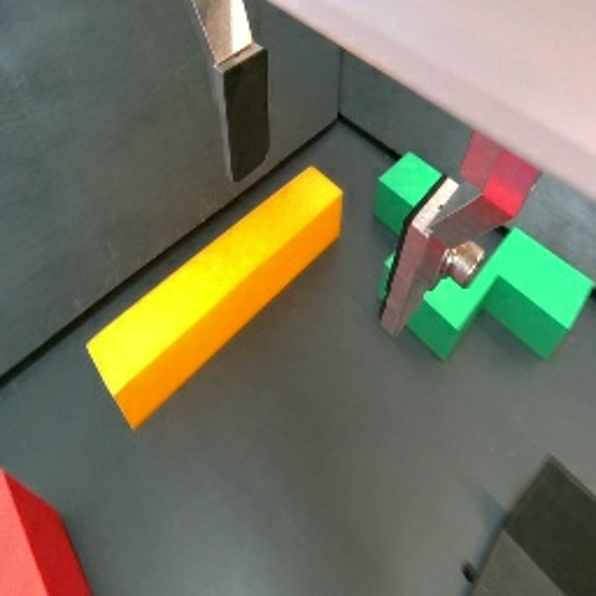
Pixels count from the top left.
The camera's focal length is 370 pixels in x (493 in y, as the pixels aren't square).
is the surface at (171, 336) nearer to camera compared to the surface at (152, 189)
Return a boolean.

True

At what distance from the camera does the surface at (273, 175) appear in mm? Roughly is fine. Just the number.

362

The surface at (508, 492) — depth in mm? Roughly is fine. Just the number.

218

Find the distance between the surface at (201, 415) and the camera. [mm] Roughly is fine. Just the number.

242

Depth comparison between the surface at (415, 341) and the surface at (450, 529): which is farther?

surface at (415, 341)

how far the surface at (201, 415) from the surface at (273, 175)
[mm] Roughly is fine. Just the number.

197

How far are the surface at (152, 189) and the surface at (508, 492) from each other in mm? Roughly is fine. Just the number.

299

